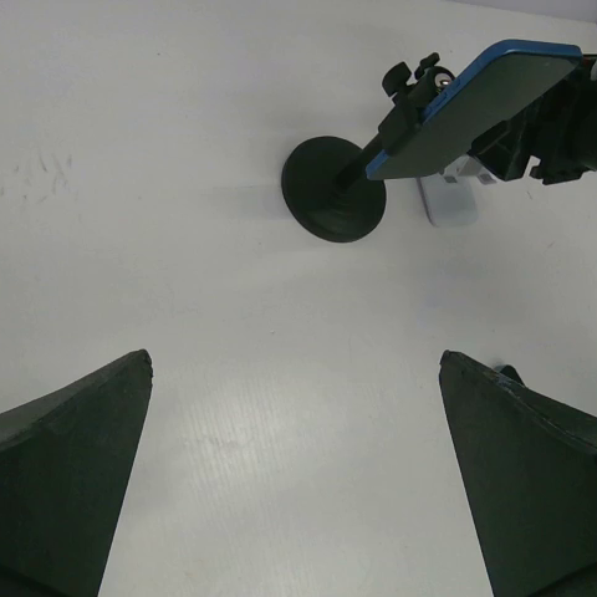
Operator: From the fingertips, how far forward (along the gripper axis) is the phone at (514, 71)?
Robot: 7.3 in.
Operator: What direction, left or right, puts the gripper in line with the phone at (514, 71)?
Robot: Right.
